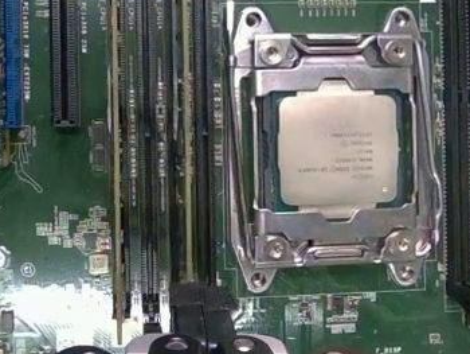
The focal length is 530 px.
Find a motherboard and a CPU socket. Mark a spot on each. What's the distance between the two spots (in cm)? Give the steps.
Motherboard: at (94, 42), depth ≈ 19.0 cm
CPU socket: at (333, 181), depth ≈ 18.8 cm
Gap in the image plane ≈ 9.8 cm
Depth gap = 19.0 - 18.8 = 0.2 cm
Total distance = √(gap in the image plane² + depth gap²) = √(9.8² + 0.2²) = 9.8 cm
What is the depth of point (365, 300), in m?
0.196
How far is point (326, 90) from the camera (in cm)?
19.0
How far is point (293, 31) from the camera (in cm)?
19.5
